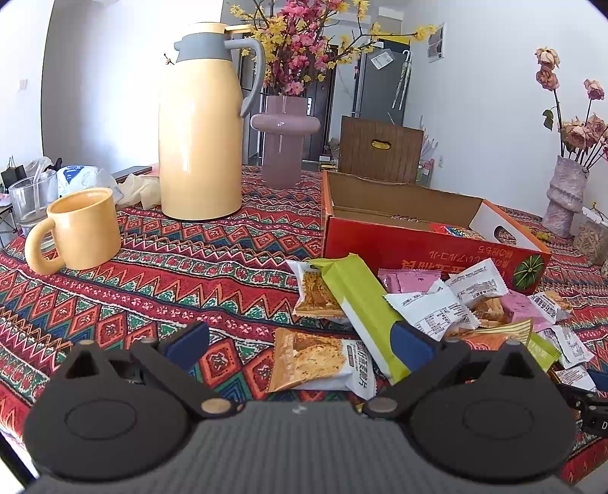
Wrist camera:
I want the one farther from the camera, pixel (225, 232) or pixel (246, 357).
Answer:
pixel (225, 232)
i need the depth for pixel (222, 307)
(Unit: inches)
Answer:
9.6
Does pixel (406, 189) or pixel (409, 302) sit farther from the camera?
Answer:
pixel (406, 189)
